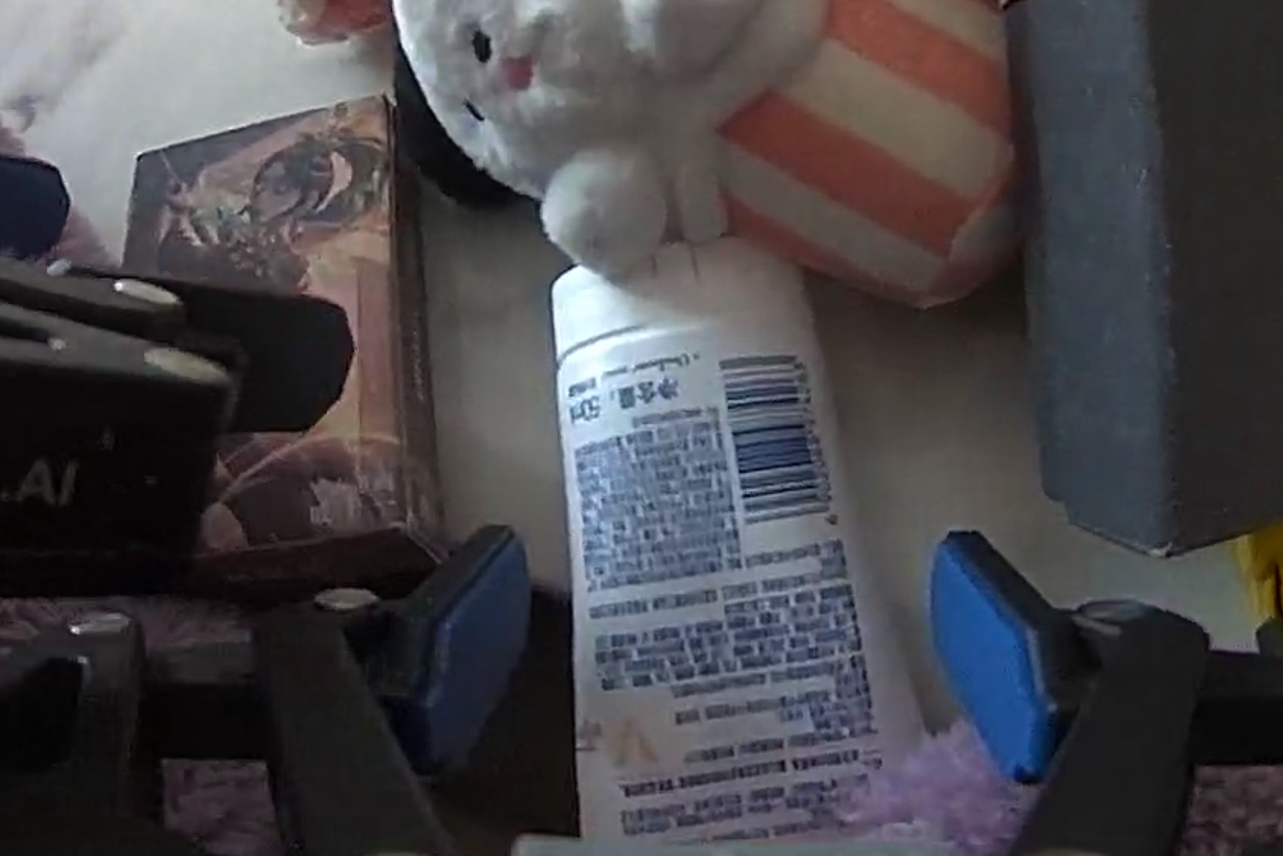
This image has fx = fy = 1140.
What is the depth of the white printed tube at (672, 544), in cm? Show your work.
Physical size ≈ 4.1 cm
Edge pixels: (571, 550), (852, 534)
Size in the image = √((852 - 571)² + (550 - 534)²) = 281 px
Depth = focal length · physical size / size in the image = 1140 · 4.1 / 281 = 16.6 cm
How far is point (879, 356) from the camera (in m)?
0.188
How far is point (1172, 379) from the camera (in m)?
0.122
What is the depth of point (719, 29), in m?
0.143
